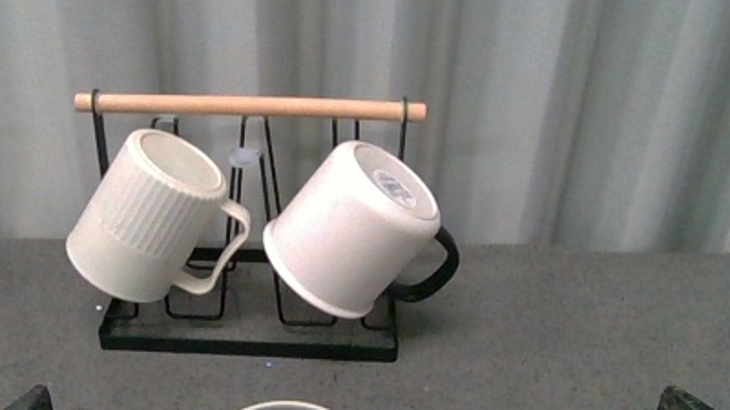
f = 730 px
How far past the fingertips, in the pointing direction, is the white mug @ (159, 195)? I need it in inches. Roughly 13.4 in ahead of the tips.
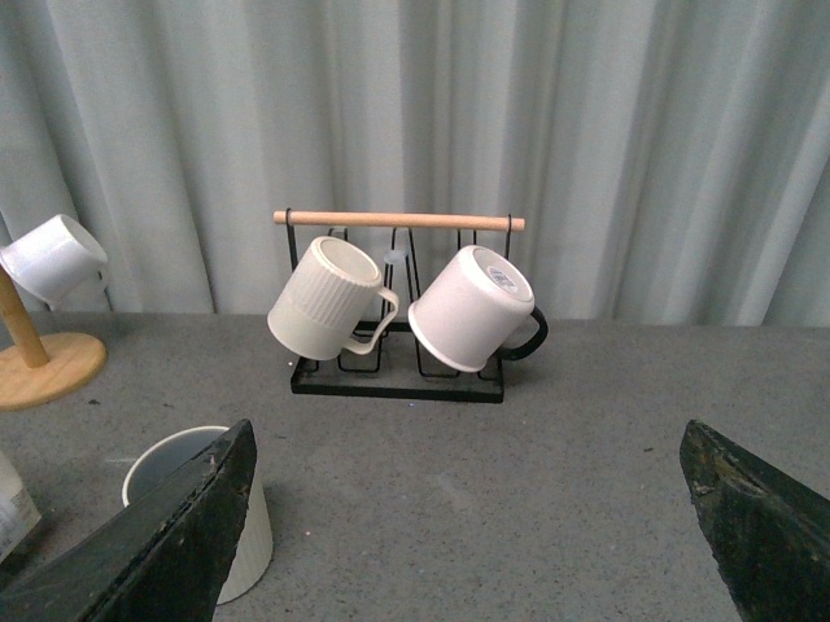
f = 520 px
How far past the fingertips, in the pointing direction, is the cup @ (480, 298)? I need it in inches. Roughly 12.6 in ahead of the tips.
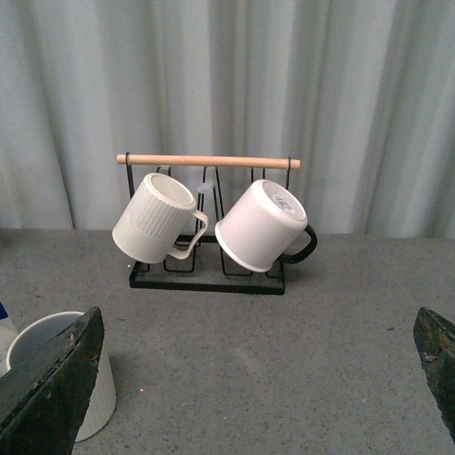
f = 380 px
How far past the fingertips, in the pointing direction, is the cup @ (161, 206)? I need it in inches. Roughly 13.3 in ahead of the tips.
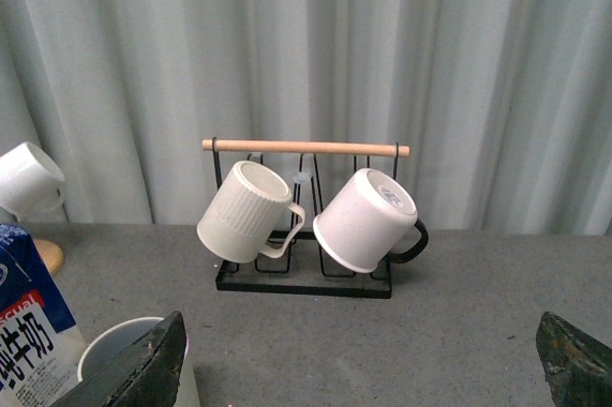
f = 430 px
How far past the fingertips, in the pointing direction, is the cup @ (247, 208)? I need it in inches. Roughly 13.3 in ahead of the tips.
